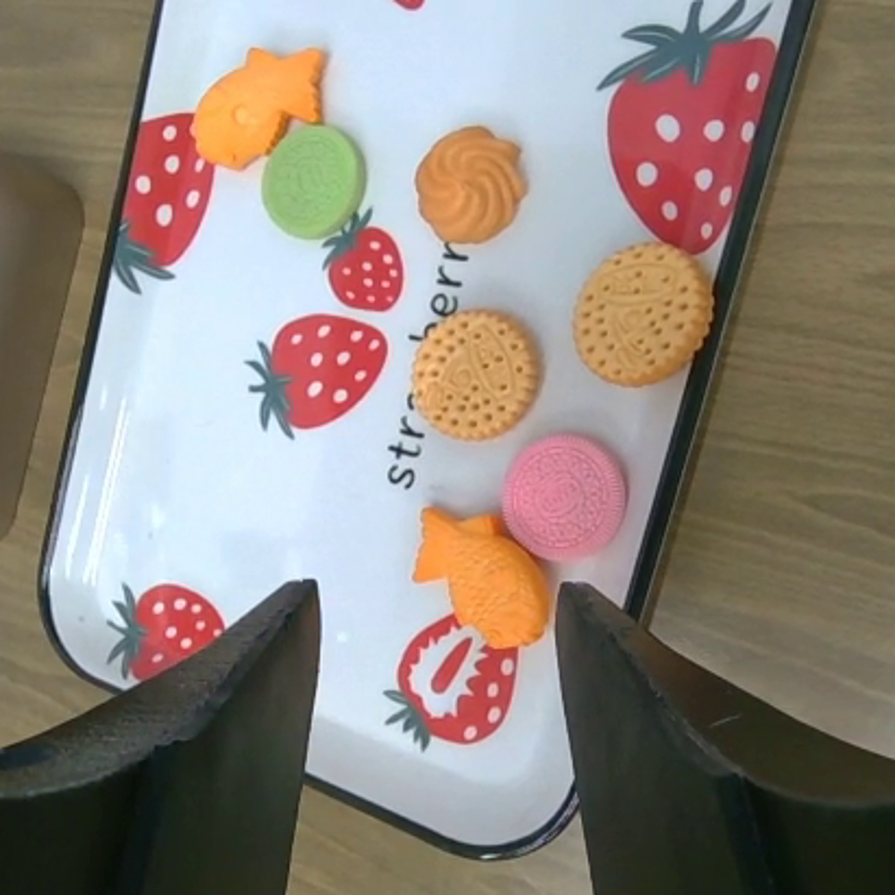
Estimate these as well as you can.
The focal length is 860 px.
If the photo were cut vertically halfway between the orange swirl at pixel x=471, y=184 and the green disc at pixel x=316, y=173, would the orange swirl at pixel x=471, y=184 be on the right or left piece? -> right
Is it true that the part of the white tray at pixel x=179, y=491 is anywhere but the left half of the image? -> no
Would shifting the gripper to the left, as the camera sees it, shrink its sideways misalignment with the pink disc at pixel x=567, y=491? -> no
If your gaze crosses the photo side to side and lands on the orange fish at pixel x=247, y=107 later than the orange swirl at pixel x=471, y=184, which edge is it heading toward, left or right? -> left
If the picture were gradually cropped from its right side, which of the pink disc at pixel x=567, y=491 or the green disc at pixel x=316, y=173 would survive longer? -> the green disc
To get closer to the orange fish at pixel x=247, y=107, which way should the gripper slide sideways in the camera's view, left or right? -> left
